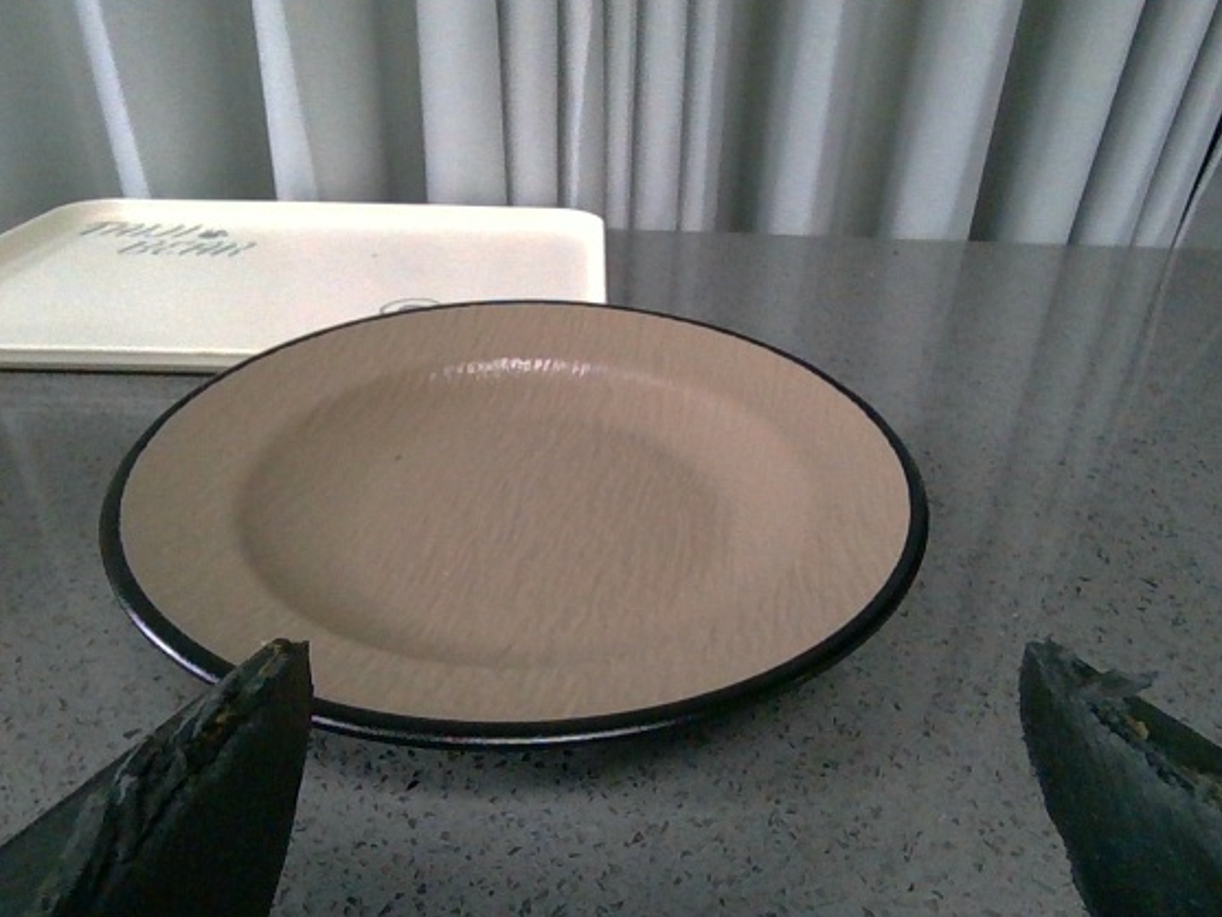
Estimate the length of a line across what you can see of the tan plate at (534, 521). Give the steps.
Actual span ≈ 20.6 cm
Opposite edges: (104, 523), (924, 523)
Span in the image = 924 - 104 = 820 px
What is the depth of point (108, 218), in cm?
62.1
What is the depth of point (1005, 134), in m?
0.621
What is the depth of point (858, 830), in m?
0.197
